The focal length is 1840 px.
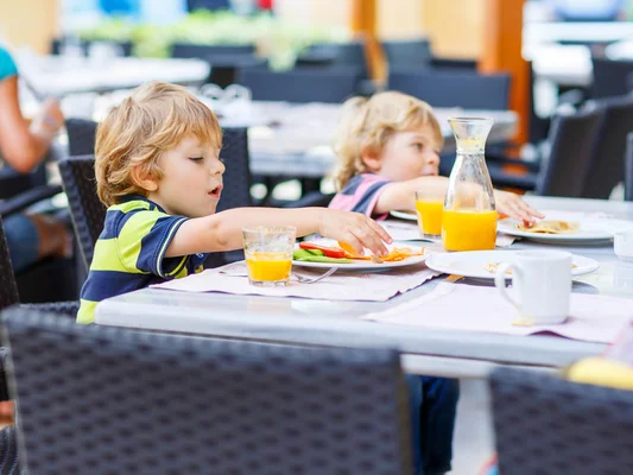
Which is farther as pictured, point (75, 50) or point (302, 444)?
point (75, 50)

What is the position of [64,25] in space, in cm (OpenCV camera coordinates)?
(-221, -186, 1608)

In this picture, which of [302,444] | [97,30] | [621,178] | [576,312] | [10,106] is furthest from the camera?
[97,30]

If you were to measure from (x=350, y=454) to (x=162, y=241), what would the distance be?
4.37 ft

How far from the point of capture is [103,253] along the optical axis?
2.85m

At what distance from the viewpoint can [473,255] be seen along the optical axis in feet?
8.92

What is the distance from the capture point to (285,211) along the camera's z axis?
274 cm

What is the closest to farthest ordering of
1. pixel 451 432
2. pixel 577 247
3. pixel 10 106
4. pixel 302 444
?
pixel 302 444 → pixel 577 247 → pixel 451 432 → pixel 10 106

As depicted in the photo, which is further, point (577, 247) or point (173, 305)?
point (577, 247)

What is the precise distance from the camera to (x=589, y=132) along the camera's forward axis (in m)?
5.27

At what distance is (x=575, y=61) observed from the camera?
13951 millimetres

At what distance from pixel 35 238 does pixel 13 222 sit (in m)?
0.09

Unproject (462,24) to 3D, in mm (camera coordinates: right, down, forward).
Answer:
(1226, -1789, 15416)

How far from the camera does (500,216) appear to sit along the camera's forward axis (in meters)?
3.39

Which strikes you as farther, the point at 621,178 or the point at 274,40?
the point at 274,40

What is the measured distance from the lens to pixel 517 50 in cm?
1121

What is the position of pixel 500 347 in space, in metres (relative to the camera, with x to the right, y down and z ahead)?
(0.20, 0.12, 1.98)

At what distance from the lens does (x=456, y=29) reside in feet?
50.7

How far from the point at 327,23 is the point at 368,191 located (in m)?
12.9

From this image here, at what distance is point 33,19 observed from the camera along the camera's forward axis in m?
15.8

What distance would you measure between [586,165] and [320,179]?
114 centimetres

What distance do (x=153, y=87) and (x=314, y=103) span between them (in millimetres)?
4497

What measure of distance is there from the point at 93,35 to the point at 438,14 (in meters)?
2.94
